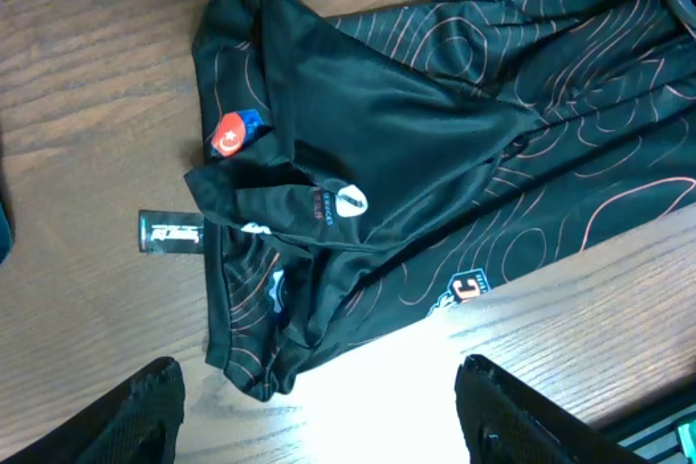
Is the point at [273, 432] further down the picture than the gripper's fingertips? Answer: yes
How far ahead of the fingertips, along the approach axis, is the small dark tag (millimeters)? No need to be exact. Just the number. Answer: 208
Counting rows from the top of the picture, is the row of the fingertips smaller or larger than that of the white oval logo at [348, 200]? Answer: larger
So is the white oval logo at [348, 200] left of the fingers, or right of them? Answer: right
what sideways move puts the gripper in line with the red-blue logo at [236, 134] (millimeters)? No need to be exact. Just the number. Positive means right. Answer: -57
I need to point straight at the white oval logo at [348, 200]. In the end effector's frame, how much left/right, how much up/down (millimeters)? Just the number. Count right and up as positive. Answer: 17, -33
